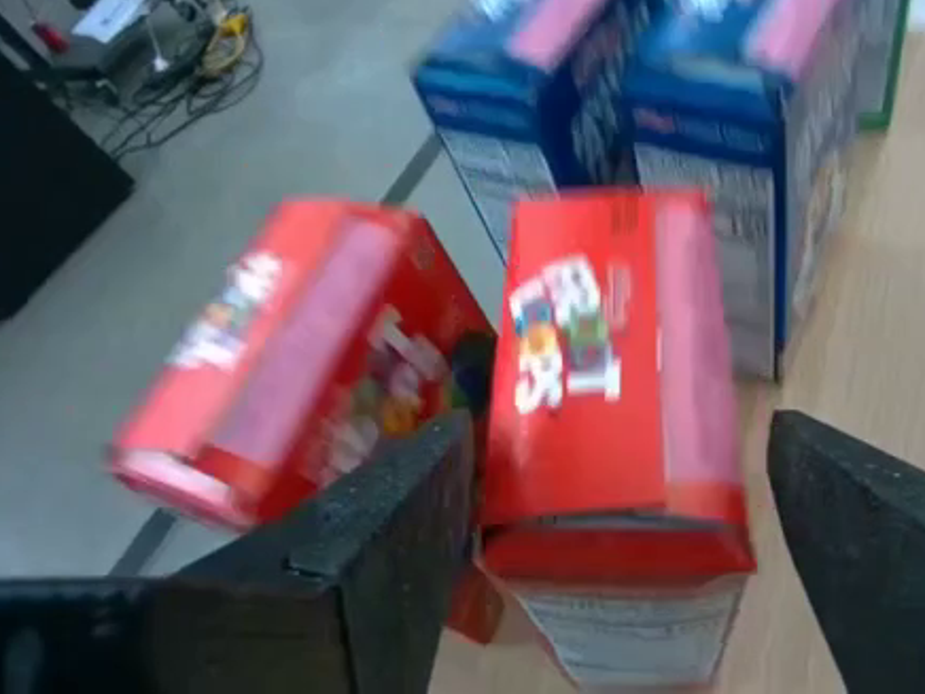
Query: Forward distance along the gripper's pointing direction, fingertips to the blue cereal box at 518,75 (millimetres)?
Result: approx. 82 millimetres
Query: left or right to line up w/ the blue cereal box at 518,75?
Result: left
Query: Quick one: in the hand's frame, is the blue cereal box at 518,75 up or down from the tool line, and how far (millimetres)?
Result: up by 54 millimetres
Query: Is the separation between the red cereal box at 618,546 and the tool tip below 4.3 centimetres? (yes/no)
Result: yes
